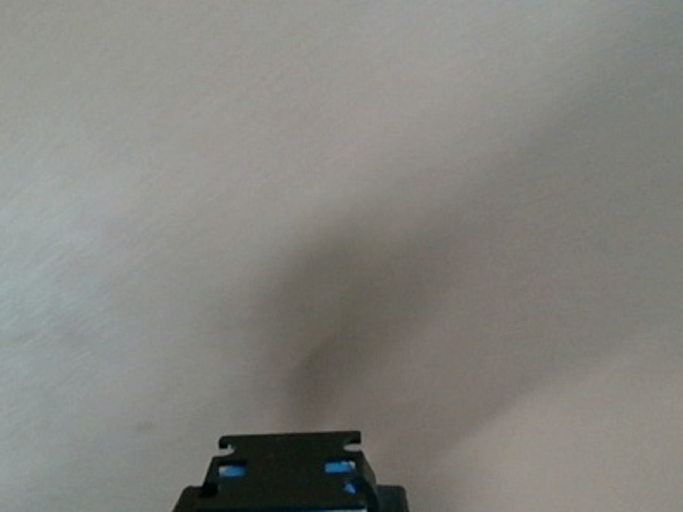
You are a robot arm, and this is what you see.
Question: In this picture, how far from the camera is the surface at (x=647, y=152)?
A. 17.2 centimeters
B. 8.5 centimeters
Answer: A

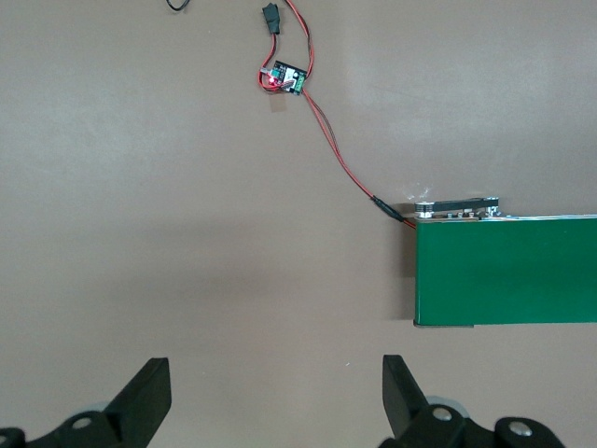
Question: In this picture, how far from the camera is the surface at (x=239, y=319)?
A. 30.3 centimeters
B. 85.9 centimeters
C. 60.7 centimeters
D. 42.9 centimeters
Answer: C

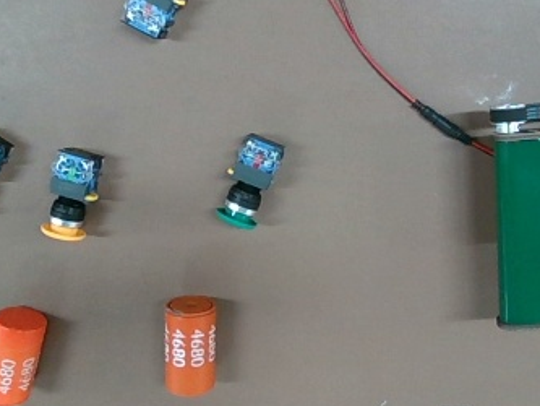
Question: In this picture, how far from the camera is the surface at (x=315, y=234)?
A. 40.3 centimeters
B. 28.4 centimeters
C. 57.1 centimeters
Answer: C

